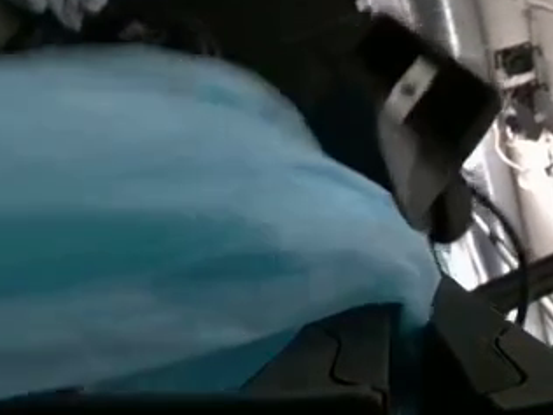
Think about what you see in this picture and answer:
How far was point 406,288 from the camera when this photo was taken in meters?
0.08

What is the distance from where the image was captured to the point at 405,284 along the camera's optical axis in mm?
84

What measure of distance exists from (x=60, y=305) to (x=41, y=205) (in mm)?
16

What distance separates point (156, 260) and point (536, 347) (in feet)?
0.18

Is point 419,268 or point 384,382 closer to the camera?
point 384,382

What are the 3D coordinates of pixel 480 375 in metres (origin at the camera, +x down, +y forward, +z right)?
(0.018, 0.060, 0.022)

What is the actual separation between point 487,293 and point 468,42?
4.24 meters

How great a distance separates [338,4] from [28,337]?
2.43 m

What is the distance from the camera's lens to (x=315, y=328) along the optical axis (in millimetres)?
73

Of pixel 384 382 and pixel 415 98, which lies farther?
pixel 415 98

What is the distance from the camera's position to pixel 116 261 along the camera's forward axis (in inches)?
3.60

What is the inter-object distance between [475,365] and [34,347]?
0.208ft

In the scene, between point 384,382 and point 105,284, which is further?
point 105,284

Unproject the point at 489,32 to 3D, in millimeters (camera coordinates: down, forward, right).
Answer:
(-1373, 4232, 1670)

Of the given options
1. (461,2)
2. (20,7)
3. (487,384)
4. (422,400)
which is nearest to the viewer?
(487,384)

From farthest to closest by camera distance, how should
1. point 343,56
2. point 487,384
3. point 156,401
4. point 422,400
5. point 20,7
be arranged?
1. point 20,7
2. point 343,56
3. point 422,400
4. point 487,384
5. point 156,401

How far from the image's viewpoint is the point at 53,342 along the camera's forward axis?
0.291ft

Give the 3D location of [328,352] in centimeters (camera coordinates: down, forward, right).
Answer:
(1.7, 6.6, 0.6)

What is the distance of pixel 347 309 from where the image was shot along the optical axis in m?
0.08

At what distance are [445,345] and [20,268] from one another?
64 millimetres

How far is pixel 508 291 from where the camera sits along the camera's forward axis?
0.59 m

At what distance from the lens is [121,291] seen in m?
0.09

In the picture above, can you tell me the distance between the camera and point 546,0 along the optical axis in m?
3.41
